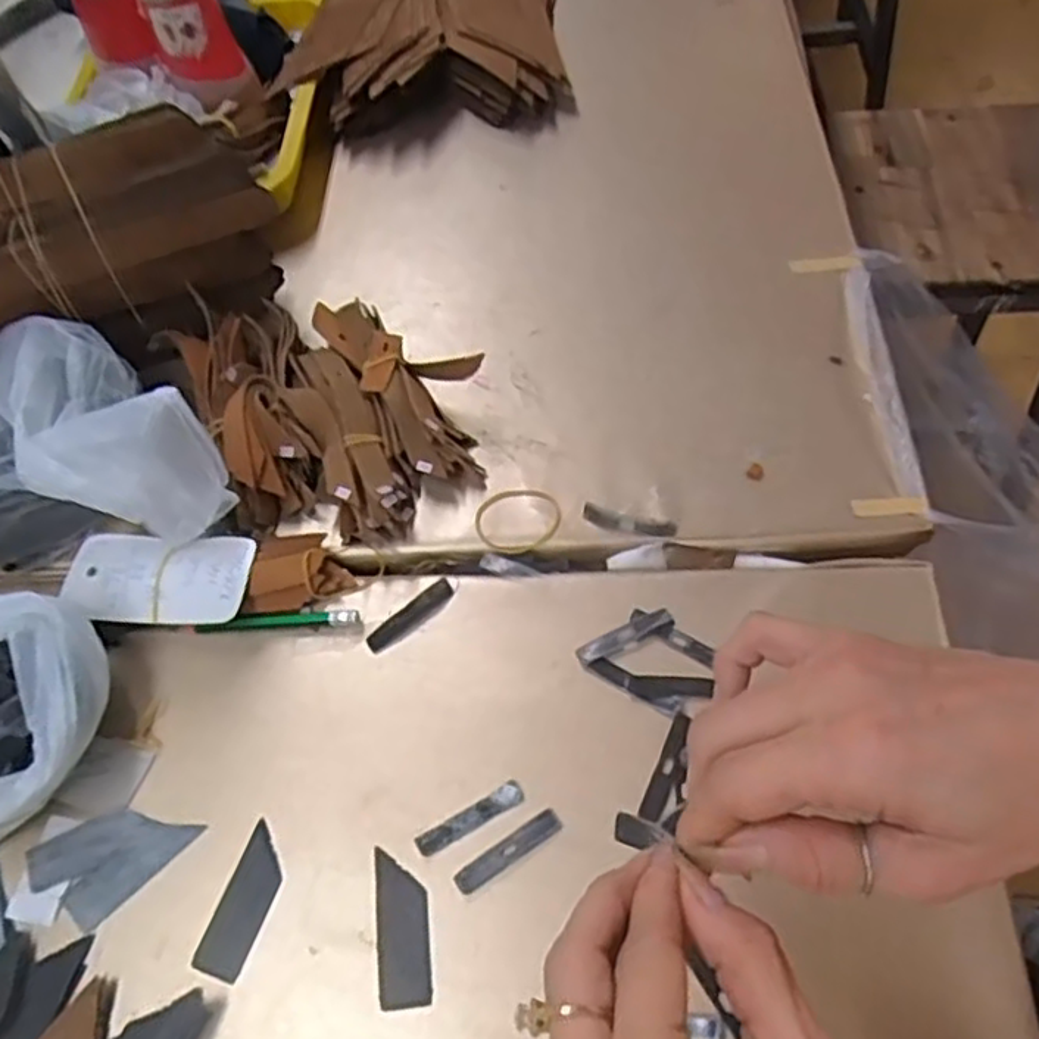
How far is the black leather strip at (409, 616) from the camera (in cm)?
47.6
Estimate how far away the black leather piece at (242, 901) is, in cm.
40.8
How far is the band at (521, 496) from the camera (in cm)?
49.3
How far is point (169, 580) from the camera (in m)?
0.474
